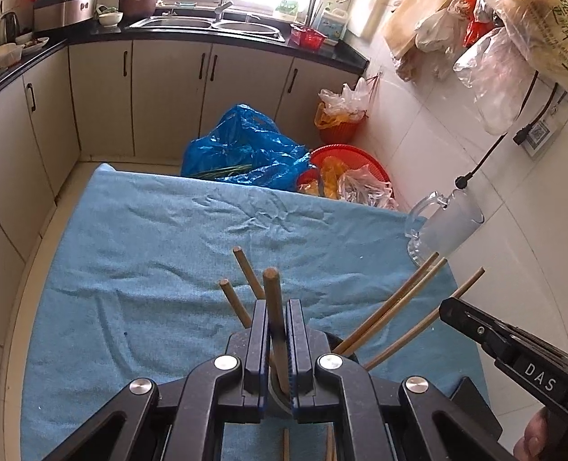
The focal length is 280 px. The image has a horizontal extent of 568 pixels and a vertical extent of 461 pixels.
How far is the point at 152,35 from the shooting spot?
0.877 meters

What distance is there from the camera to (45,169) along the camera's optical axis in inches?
35.87

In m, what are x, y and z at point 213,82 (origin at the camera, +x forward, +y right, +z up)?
(1.118, -0.322, 0.686)

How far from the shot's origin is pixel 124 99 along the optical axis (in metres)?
1.089

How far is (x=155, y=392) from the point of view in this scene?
0.059 meters

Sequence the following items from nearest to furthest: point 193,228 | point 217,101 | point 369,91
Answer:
point 193,228 < point 369,91 < point 217,101

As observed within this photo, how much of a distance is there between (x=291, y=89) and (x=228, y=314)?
1.173 meters

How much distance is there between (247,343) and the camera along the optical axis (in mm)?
89

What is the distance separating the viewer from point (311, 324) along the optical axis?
0.352 meters

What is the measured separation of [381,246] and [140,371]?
43.2cm

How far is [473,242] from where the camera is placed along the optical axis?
1.902 feet

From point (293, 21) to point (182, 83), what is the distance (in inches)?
32.21

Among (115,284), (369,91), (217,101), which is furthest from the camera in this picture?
(217,101)

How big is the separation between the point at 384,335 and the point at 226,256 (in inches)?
10.18

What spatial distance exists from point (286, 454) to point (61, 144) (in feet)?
5.057

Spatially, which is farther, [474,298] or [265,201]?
[474,298]

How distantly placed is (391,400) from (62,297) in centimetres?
36.8

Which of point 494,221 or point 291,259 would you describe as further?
point 494,221

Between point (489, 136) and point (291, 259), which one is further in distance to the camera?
point (489, 136)

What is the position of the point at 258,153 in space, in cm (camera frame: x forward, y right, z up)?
(70.0, -6.6, 20.1)

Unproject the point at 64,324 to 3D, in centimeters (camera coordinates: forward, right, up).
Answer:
(24.1, -26.4, -11.2)

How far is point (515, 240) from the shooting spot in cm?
45.7

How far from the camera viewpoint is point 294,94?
1.221m
